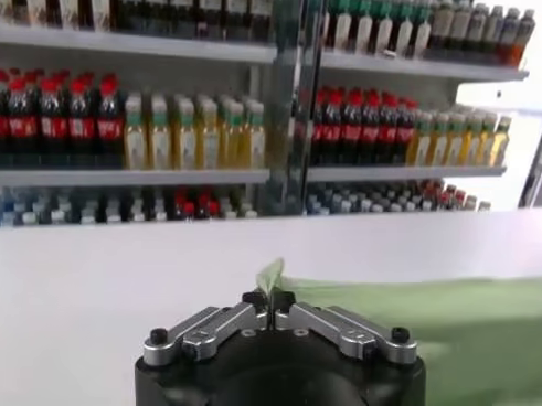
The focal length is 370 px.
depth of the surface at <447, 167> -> about 1397 mm
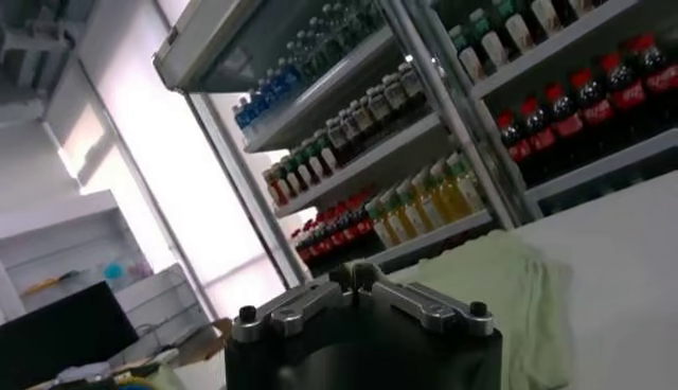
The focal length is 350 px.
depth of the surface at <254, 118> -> about 1636 mm
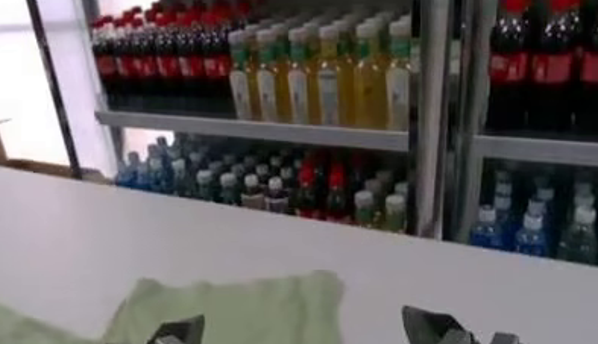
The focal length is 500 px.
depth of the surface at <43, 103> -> about 2512 mm
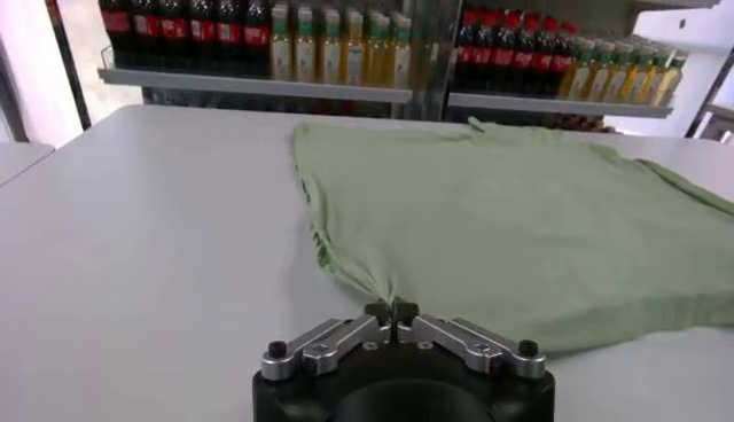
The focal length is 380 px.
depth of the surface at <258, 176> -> about 461 mm
